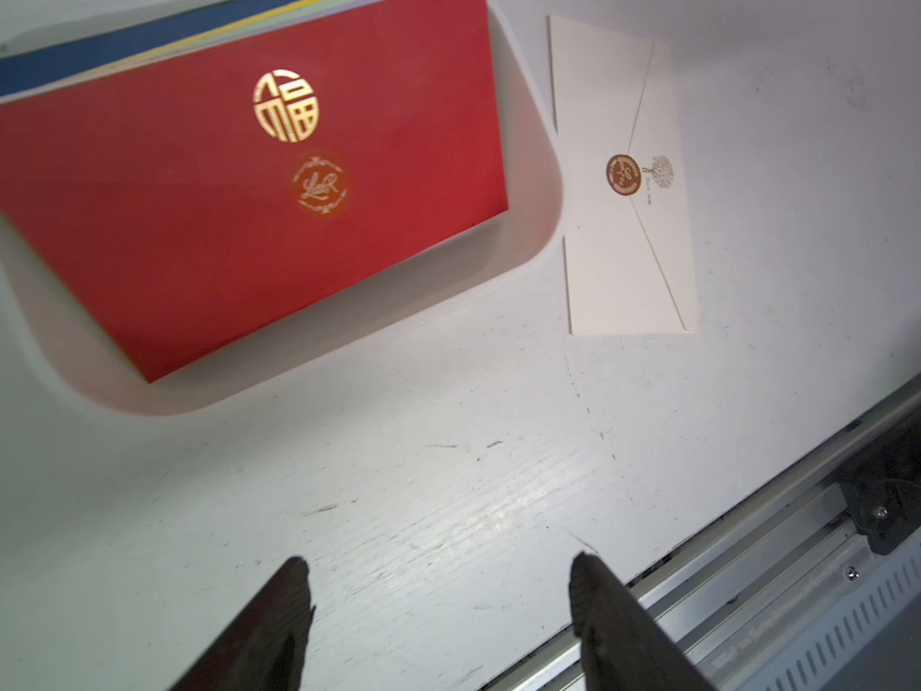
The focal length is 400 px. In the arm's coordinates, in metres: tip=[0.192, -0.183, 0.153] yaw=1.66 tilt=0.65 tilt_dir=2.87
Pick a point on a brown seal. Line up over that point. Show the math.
Brown seal: pixel (625, 179)
Spot straight below the gripper: (387, 476)
Gap right in the image ≈ 0.169 m
Gap up in the image ≈ 0.194 m
Image right, in the arm's axes = (cos(yaw), sin(yaw)) = (cos(1.66), sin(1.66)) = (-0.089, 0.996)
Image up, in the arm's axes = (-sin(yaw), cos(yaw)) = (-0.996, -0.089)
Move = gap right · image right + gap up · image up = 0.169 · (-0.089, 0.996) + 0.194 · (-0.996, -0.089) = (-0.208, 0.151) m
Goal = tip + move = (0.192, -0.183) + (-0.208, 0.151) = (-0.016, -0.032) m
Distance to move = √((-0.208)² + 0.151²) = 0.257 m
Lined up before moving (within 0.02 m)? 0.257 ≥ 0.02, so no
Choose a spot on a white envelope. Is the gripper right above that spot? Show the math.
White envelope: pixel (629, 255)
Spot straight below the gripper: (387, 476)
Gap right in the image ≈ 0.170 m
Gap up in the image ≈ 0.139 m
Image right, in the arm's axes = (cos(yaw), sin(yaw)) = (cos(1.66), sin(1.66)) = (-0.089, 0.996)
Image up, in the arm's axes = (-sin(yaw), cos(yaw)) = (-0.996, -0.089)
Move = gap right · image right + gap up · image up = 0.170 · (-0.089, 0.996) + 0.139 · (-0.996, -0.089) = (-0.154, 0.157) m
Goal = tip + move = (0.192, -0.183) + (-0.154, 0.157) = (0.038, -0.026) m
Distance to move = √((-0.154)² + 0.157²) = 0.220 m
Lined up (within 0.02 m)? 0.220 ≥ 0.02, so no
